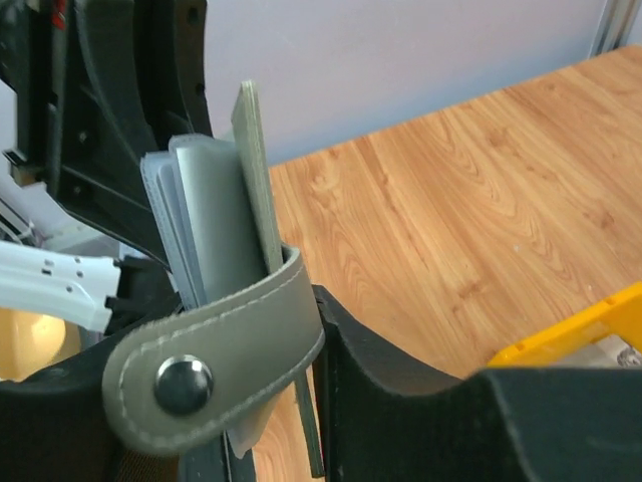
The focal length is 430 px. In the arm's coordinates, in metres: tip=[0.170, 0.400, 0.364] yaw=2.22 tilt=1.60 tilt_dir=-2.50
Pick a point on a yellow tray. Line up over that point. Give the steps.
Yellow tray: pixel (634, 315)
Where the gripper would land: (254, 295)
Gap right in the picture ≈ 0.271 m
Gap up in the picture ≈ 0.118 m (measured parallel to the ground, though from here the point appears below the landing spot)
Picture right, in the arm's axes = (cos(yaw), sin(yaw)) = (cos(2.22), sin(2.22)) = (-0.605, 0.797)
Picture up, in the arm's axes = (-sin(yaw), cos(yaw)) = (-0.797, -0.605)
Move = gap right × picture right + gap up × picture up = 0.271 × (-0.605, 0.797) + 0.118 × (-0.797, -0.605) = (-0.258, 0.145) m
Target = tip + move = (0.170, 0.400) + (-0.258, 0.145) = (-0.088, 0.545) m
Distance to move = √((-0.258)² + 0.145²) = 0.296 m
Lined up to begin with (within 0.02 m)? 0.296 ≥ 0.02, so no
